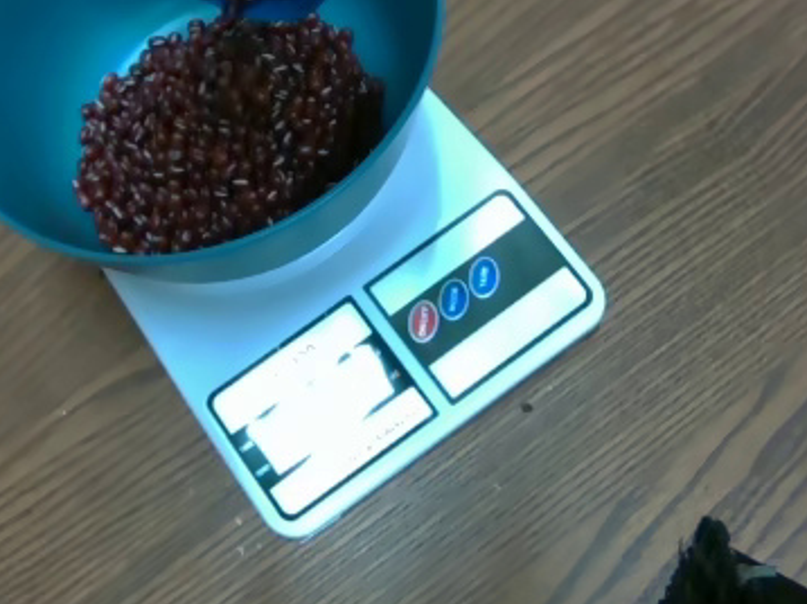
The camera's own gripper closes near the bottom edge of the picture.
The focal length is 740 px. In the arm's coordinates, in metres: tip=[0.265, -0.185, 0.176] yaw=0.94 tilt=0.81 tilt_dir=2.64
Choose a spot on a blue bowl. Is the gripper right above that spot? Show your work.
Blue bowl: at (59, 3)
Spot straight below the gripper: (399, 582)
Error right in the picture ≈ -0.120 m
Error up in the picture ≈ 0.206 m
Picture right, in the arm's axes = (cos(yaw), sin(yaw)) = (cos(0.94), sin(0.94)) = (0.590, 0.808)
Picture up, in the arm's axes = (-sin(yaw), cos(yaw)) = (-0.808, 0.590)
Move = error right * picture right + error up * picture up = -0.120 * (0.590, 0.808) + 0.206 * (-0.808, 0.590) = (-0.237, 0.025) m
Target = tip + move = (0.265, -0.185) + (-0.237, 0.025) = (0.028, -0.160) m
Distance to move = sqrt((-0.237)^2 + 0.025^2) = 0.238 m
Lined up (within 0.02 m)? 0.238 >= 0.02, so no
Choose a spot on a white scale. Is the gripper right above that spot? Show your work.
White scale: at (337, 357)
Spot straight below the gripper: (399, 582)
Error right in the picture ≈ -0.021 m
Error up in the picture ≈ 0.079 m
Picture right, in the arm's axes = (cos(yaw), sin(yaw)) = (cos(0.94), sin(0.94)) = (0.590, 0.808)
Picture up, in the arm's axes = (-sin(yaw), cos(yaw)) = (-0.808, 0.590)
Move = error right * picture right + error up * picture up = -0.021 * (0.590, 0.808) + 0.079 * (-0.808, 0.590) = (-0.076, 0.030) m
Target = tip + move = (0.265, -0.185) + (-0.076, 0.030) = (0.189, -0.155) m
Distance to move = sqrt((-0.076)^2 + 0.030^2) = 0.082 m
Lined up (within 0.02 m)? 0.082 >= 0.02, so no
